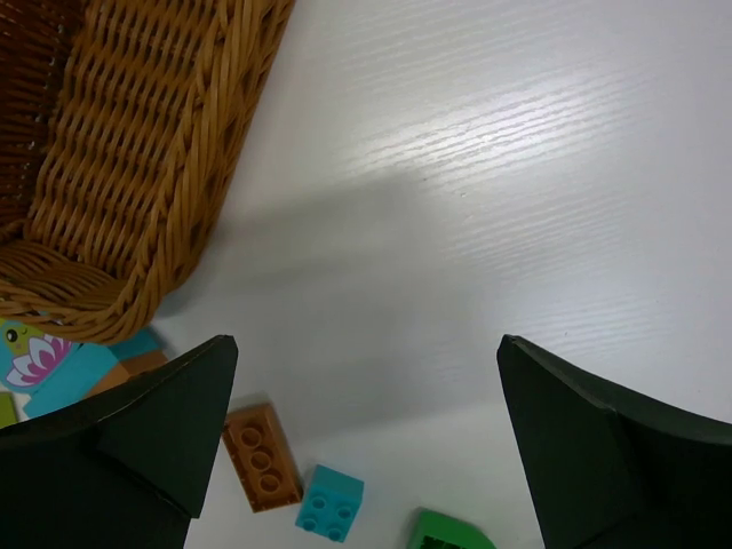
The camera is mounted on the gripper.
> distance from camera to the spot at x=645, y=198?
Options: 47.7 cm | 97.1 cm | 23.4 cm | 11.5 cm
23.4 cm
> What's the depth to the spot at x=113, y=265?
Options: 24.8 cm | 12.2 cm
24.8 cm
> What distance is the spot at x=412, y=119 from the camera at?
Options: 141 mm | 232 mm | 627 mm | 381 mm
232 mm
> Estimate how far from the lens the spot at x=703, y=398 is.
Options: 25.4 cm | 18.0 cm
25.4 cm
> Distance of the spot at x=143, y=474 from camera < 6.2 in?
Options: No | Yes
Yes
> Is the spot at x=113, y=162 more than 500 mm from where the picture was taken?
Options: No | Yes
No
